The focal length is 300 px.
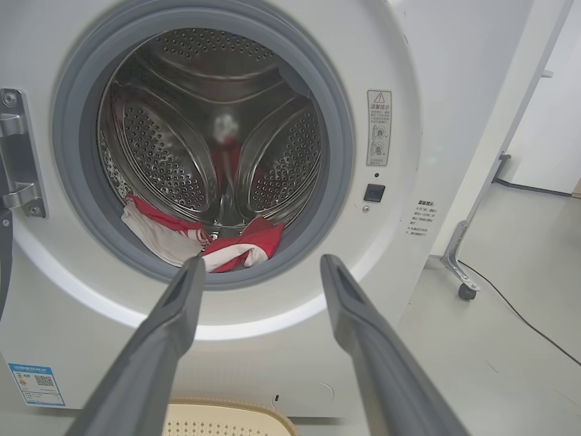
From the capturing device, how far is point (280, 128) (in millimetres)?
632

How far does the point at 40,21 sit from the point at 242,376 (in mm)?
530

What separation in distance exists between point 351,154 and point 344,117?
40 mm

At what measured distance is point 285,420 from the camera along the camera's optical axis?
41.5 cm

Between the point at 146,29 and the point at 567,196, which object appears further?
the point at 567,196

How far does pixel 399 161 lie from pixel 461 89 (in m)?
0.085

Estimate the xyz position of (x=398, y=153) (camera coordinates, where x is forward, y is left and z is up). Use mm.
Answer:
(329, -114, 68)

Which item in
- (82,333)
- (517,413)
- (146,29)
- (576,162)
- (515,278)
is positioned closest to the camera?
(146,29)

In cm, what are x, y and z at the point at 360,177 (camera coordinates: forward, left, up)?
(34.2, -7.8, 4.4)

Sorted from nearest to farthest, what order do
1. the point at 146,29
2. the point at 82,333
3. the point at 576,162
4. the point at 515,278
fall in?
the point at 146,29 < the point at 82,333 < the point at 515,278 < the point at 576,162

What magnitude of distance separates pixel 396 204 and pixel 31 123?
0.404 metres

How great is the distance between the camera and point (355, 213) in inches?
14.20

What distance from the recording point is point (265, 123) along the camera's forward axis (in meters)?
0.625

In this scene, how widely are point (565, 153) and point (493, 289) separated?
2.047 meters

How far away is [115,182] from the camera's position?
0.376 metres

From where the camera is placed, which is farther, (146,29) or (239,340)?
(239,340)

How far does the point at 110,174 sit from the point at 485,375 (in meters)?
0.966

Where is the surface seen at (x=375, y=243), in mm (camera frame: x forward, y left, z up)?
(373, -104, -32)

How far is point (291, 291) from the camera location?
39.4 cm

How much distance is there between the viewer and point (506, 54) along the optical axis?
30.0 centimetres

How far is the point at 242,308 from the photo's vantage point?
1.308 feet

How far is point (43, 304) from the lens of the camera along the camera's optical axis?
1.102ft

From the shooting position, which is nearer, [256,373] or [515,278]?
[256,373]
